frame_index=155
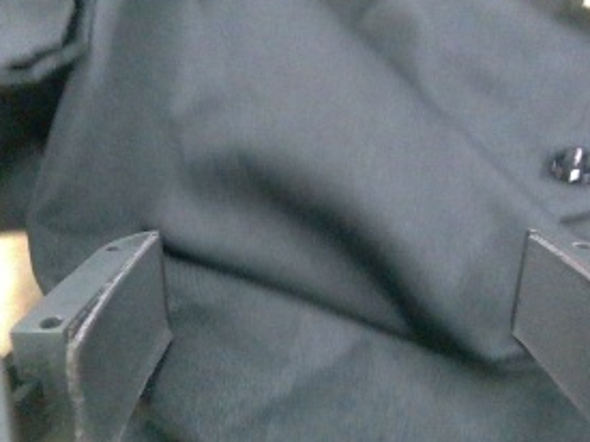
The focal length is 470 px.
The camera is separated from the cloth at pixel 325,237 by 11.6 centimetres.
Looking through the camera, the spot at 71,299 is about 7.0 centimetres away.
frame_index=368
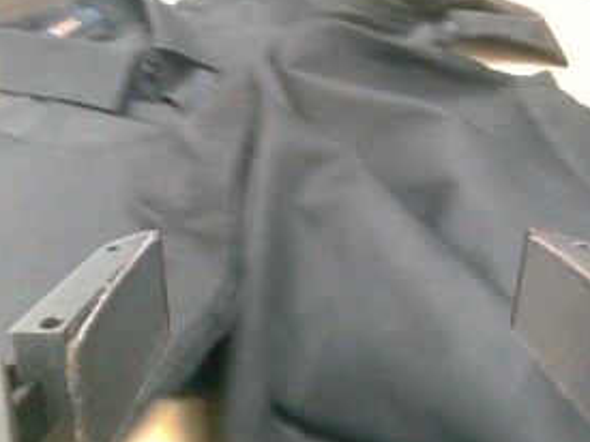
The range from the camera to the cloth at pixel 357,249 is 16.9 centimetres.
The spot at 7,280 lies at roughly 19.8 centimetres from the camera.
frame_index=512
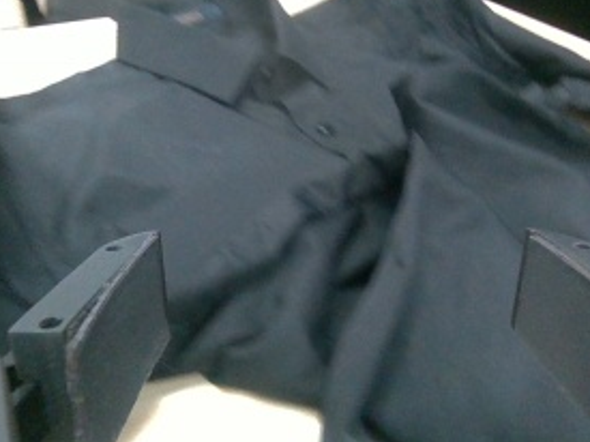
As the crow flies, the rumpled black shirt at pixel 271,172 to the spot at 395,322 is 12.5 centimetres.
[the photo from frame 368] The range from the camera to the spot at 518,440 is 13.7 centimetres.
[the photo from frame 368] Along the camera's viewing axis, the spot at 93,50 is 29.0 centimetres out.
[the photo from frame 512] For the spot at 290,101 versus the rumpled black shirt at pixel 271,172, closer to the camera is the rumpled black shirt at pixel 271,172.
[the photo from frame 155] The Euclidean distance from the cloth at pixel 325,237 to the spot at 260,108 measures 3.6 centimetres.
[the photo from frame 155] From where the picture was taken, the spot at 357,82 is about 12.6 centimetres away.
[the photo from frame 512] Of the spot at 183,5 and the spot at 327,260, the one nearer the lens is the spot at 327,260.
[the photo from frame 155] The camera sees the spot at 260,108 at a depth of 11.7 centimetres.
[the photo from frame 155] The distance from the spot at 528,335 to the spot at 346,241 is 4.4 centimetres.
